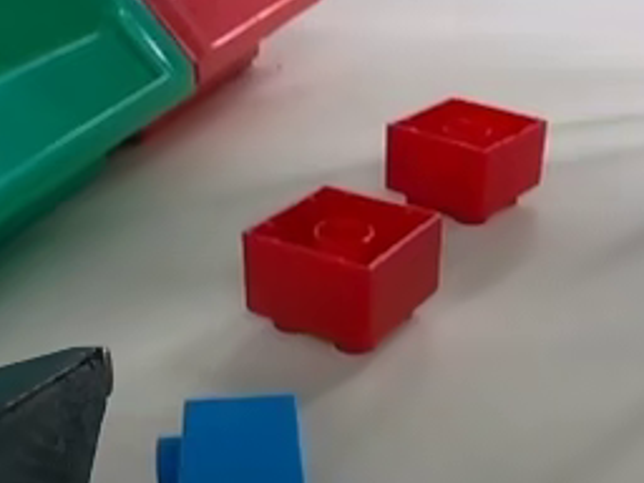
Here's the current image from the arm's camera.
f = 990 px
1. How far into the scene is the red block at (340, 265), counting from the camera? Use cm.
Approximately 20.3 centimeters.
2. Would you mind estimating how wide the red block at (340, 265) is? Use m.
Looks like 0.043 meters.
